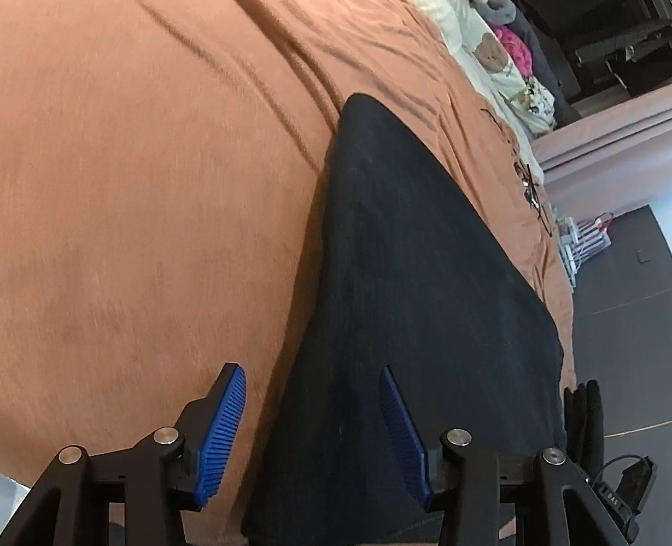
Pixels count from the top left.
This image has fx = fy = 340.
I'd like the distance from the camera to the orange bedspread at (88,151). [cm] Roughly is fine.
11
Which is the more distant of the spot at (272,436) and the pants at (416,287)?
pants at (416,287)
Estimate the distance from the camera to the spot at (337,43). [cm] Roughly is fine.
29
Next: depth of the spot at (473,125) minus depth of the spot at (201,324). [cm] Roughly is fine.
43
Determine whether the spot at (567,190) is located at a distance greater than 260 cm from the camera. Write 1 for yes and 0 for no.
0
Between the orange bedspread at (88,151) and the spot at (201,324), what's the distance in cm? Roughly is fine.
9
Is the spot at (434,101) nearer than 20 cm to the camera or not? Write 1 for yes and 0 for no.
0
